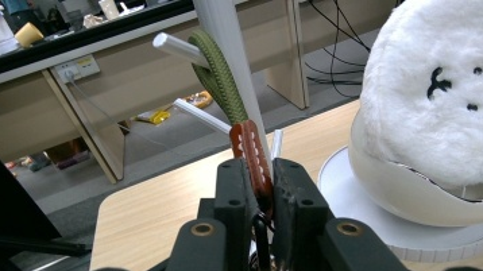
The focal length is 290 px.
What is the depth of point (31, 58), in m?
1.15
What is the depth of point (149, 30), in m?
1.20
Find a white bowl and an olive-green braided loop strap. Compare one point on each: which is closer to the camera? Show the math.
White bowl: pixel (404, 192), depth ≈ 20.8 cm
Olive-green braided loop strap: pixel (216, 77), depth ≈ 12.6 cm
Depths: 12.6 < 20.8
Closer to the camera: olive-green braided loop strap
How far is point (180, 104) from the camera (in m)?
0.20
